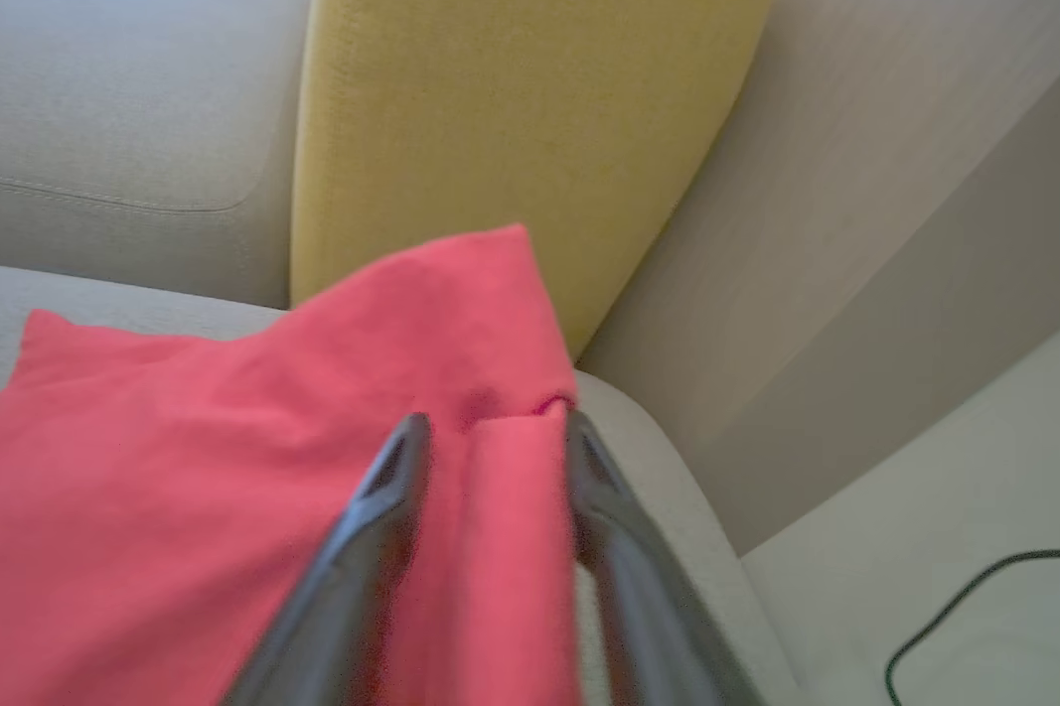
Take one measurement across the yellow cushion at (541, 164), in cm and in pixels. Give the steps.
True size ~ 30.8 cm
Opposite edges: (297, 149), (693, 174)
Size in pixels = sqrt((693 - 297)**2 + (174 - 149)**2) = 397 px
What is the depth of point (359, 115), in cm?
32.6
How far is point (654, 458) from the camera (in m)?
0.341
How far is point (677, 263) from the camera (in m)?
0.427
